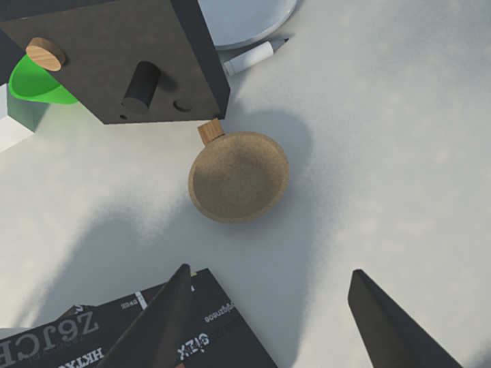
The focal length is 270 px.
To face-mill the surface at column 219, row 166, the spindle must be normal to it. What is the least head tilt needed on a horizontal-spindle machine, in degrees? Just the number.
49
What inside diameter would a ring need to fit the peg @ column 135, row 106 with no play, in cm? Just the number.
2
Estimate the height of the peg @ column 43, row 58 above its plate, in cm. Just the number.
1
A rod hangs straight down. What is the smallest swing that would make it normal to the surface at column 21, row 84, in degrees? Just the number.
55
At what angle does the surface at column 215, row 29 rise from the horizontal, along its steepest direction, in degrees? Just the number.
0
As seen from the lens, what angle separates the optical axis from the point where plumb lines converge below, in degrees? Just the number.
29
